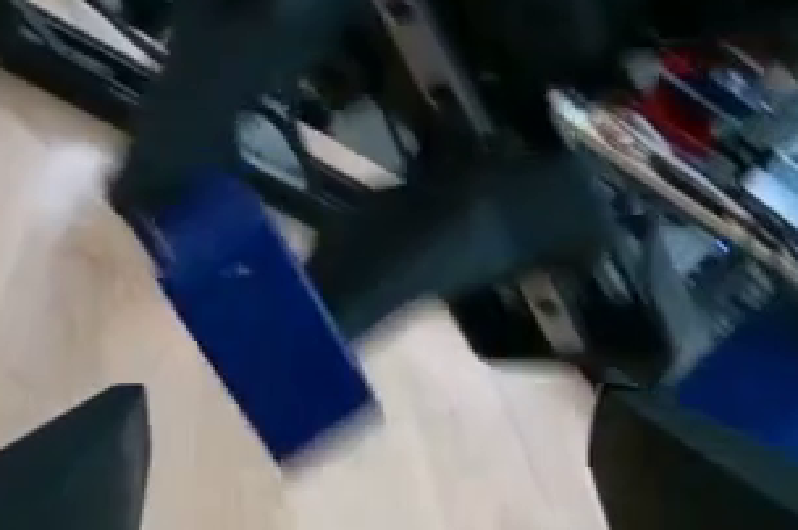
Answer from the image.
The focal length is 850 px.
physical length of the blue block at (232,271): 3.9cm
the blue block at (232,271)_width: 1.7cm
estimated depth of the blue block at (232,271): 11.4cm
